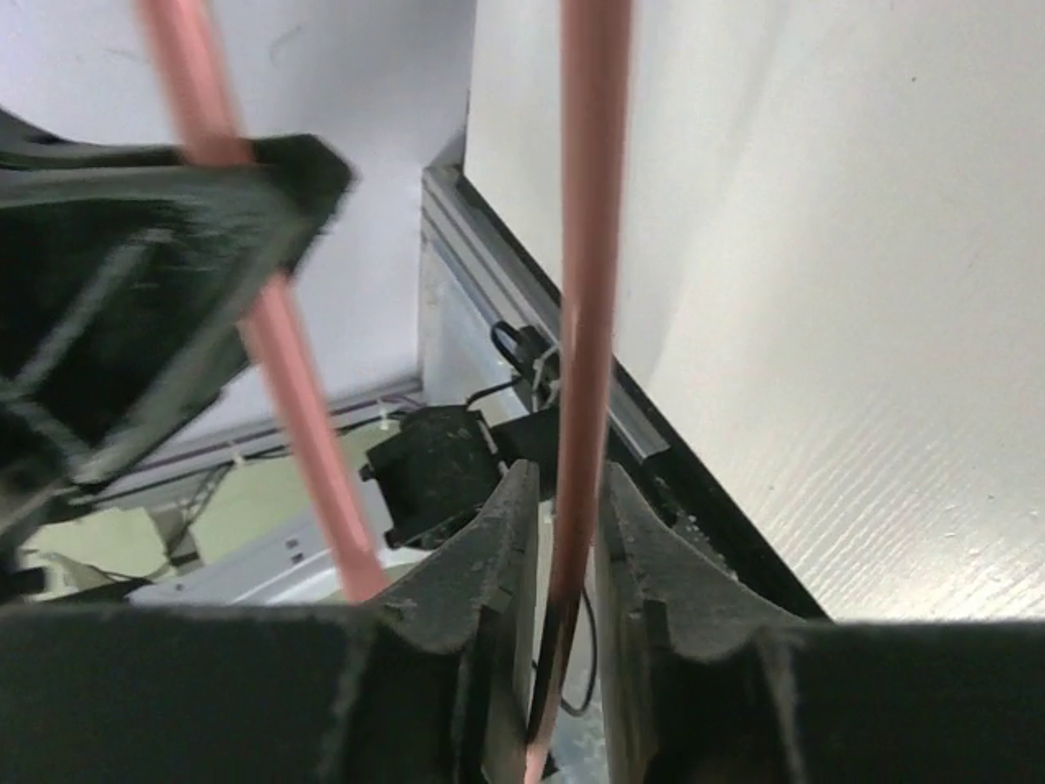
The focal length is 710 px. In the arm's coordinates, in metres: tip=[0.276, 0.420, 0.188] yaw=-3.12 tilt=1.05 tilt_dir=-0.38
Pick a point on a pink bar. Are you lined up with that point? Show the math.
Pink bar: pixel (210, 127)
Where the gripper would land if it went straight down: (1030, 295)
Gap right in the image ≈ -0.043 m
Gap up in the image ≈ 0.068 m
Image right, in the arm's axes = (cos(yaw), sin(yaw)) = (cos(-3.12), sin(-3.12)) = (-1.000, -0.022)
Image up, in the arm's axes = (-sin(yaw), cos(yaw)) = (0.022, -1.000)
Move = gap right × image right + gap up × image up = -0.043 × (-1.000, -0.022) + 0.068 × (0.022, -1.000) = (0.044, -0.067) m
Target = tip + move = (0.276, 0.420) + (0.044, -0.067) = (0.320, 0.353) m
Length of the move = √(0.044² + (-0.067)²) = 0.080 m
Lined up (within 0.02 m)? 0.080 ≥ 0.02, so no
